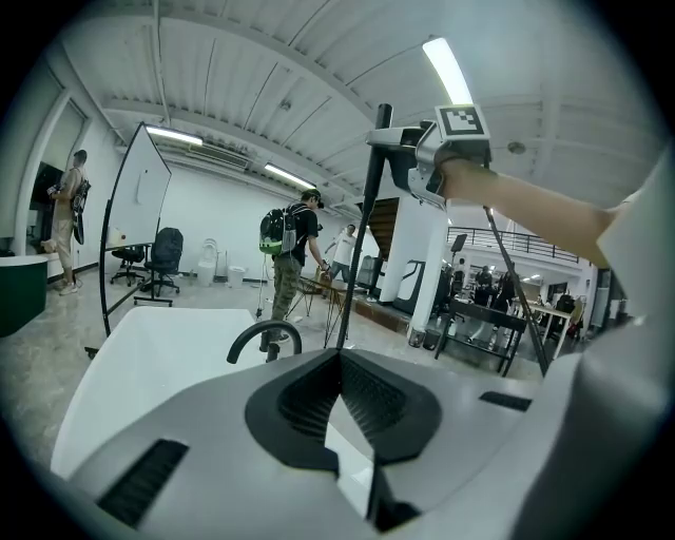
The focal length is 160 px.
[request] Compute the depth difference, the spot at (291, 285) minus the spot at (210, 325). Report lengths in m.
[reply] 0.91
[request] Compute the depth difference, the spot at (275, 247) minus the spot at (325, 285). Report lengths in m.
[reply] -0.37
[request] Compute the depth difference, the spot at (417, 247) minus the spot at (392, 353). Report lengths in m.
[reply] 1.33
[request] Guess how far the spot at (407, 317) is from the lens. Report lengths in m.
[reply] 2.77
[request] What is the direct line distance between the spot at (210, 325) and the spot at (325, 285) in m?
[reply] 1.28
